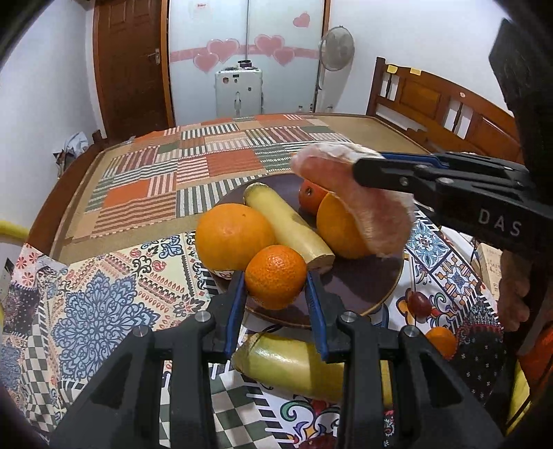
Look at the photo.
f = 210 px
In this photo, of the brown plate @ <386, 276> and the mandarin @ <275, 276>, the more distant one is the brown plate.
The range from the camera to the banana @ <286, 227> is 17.6 centimeters.
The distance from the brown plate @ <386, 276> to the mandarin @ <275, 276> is 11.5 centimeters.
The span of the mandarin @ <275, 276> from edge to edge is 3.1 centimeters.
